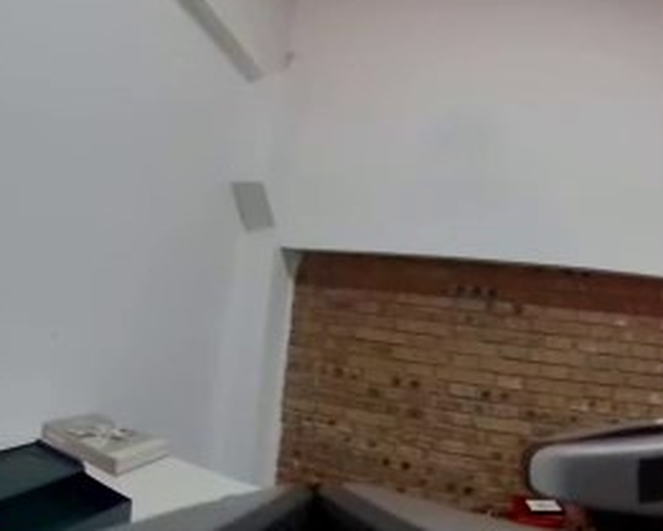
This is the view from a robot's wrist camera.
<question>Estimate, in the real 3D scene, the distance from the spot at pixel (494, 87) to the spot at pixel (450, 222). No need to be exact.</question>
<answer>Around 0.6 m.</answer>
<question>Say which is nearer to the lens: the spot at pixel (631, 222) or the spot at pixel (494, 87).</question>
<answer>The spot at pixel (631, 222), it seems.</answer>
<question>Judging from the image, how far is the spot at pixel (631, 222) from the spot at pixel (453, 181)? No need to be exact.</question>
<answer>They're about 0.7 m apart.</answer>
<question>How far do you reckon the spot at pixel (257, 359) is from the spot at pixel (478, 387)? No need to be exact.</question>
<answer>Around 0.9 m.</answer>
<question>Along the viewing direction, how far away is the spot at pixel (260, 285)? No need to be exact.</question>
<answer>1.5 m from the camera.</answer>
